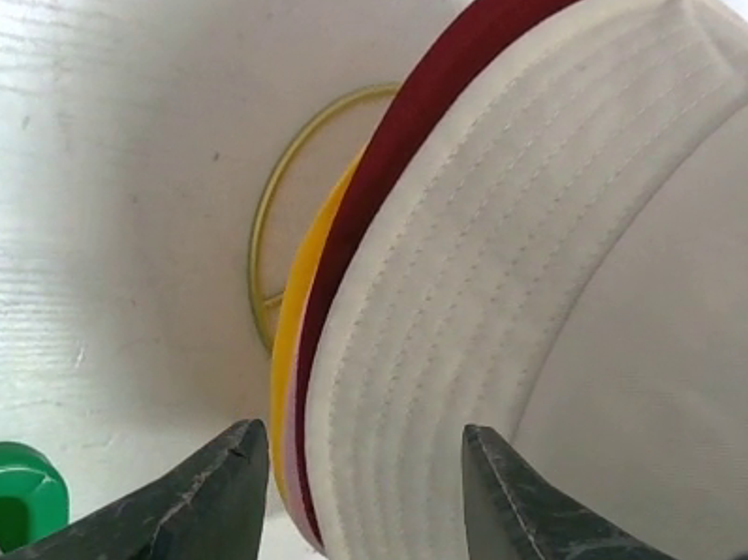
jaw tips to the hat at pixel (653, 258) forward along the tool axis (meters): 0.043
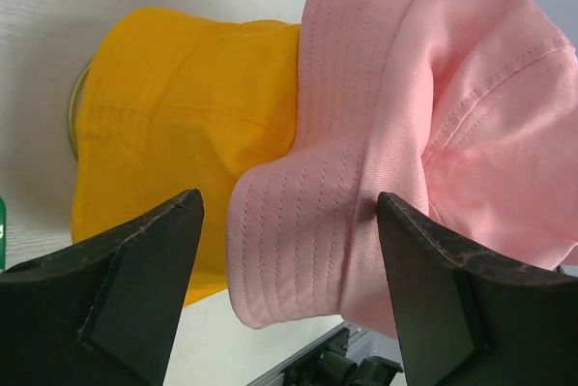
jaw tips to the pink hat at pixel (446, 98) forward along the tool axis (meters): 0.043
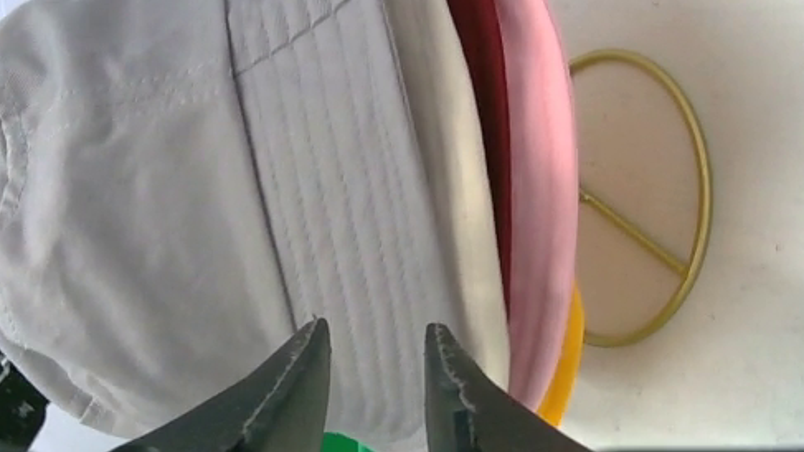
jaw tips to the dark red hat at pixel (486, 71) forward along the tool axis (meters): 0.076
